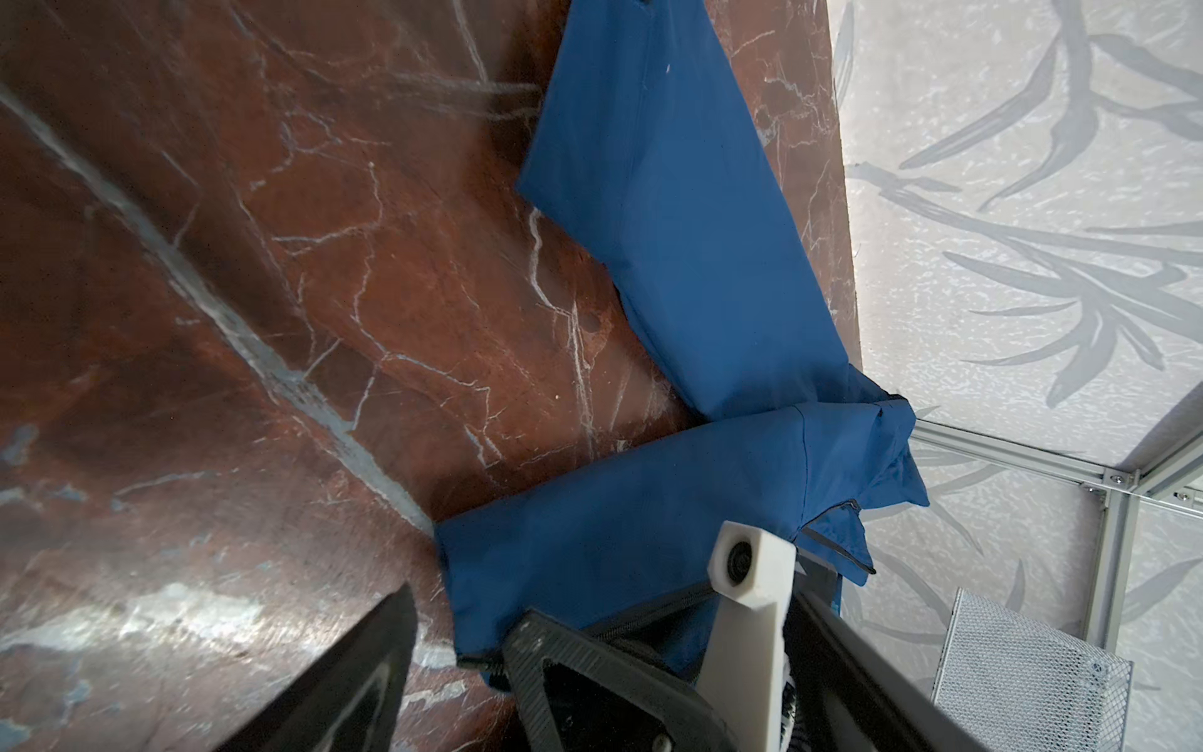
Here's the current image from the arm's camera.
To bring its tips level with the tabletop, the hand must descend 9.4 centimeters.
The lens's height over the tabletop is 14.4 centimeters.
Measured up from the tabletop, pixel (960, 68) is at 8.0 centimeters.
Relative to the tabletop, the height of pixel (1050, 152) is 15.0 centimeters.
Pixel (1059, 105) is 14.7 centimeters above the tabletop.
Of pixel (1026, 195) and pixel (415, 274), pixel (1026, 195) is higher.
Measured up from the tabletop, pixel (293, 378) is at 0.0 centimeters.
